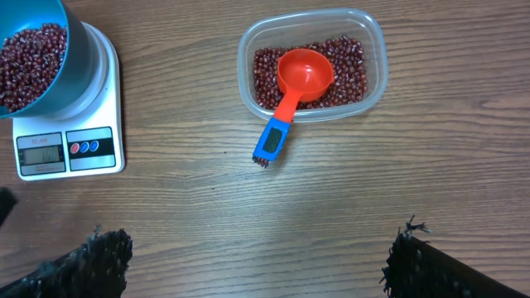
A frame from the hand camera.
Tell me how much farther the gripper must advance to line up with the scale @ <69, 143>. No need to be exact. approx. 0.26 m
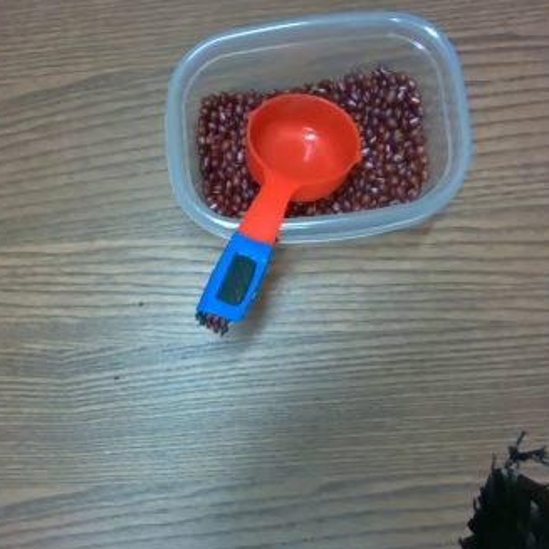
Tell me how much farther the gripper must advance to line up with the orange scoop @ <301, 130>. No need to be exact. approx. 0.27 m
